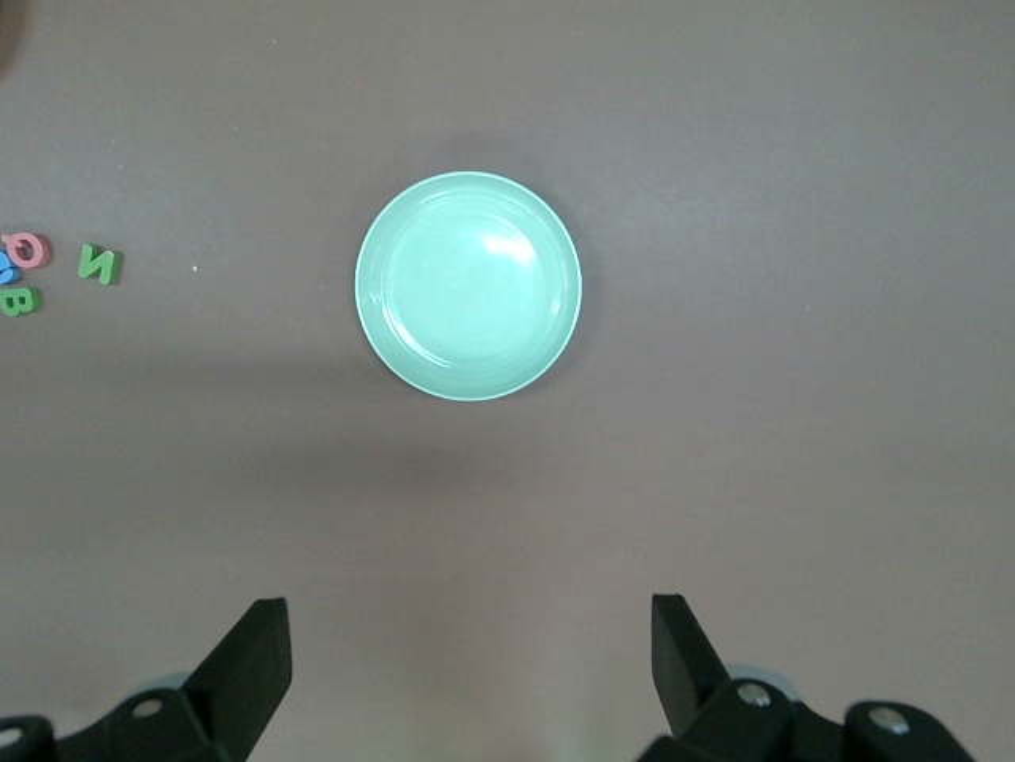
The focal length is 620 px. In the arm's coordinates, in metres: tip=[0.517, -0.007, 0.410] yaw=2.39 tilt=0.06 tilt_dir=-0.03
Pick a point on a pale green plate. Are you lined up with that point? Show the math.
Pale green plate: at (467, 269)
Where the gripper would land: (515, 380)
Gap right in the picture ≈ -0.043 m
Gap up in the picture ≈ 0.100 m
Picture right, in the arm's axes = (cos(yaw), sin(yaw)) = (cos(2.39), sin(2.39)) = (-0.731, 0.683)
Picture up, in the arm's axes = (-sin(yaw), cos(yaw)) = (-0.683, -0.731)
Move = gap right × picture right + gap up × picture up = -0.043 × (-0.731, 0.683) + 0.100 × (-0.683, -0.731) = (-0.037, -0.102) m
Goal = tip + move = (0.517, -0.007) + (-0.037, -0.102) = (0.480, -0.109) m
Distance to move = √((-0.037)² + (-0.102)²) = 0.109 m
Lined up (within 0.02 m)? 0.109 ≥ 0.02, so no
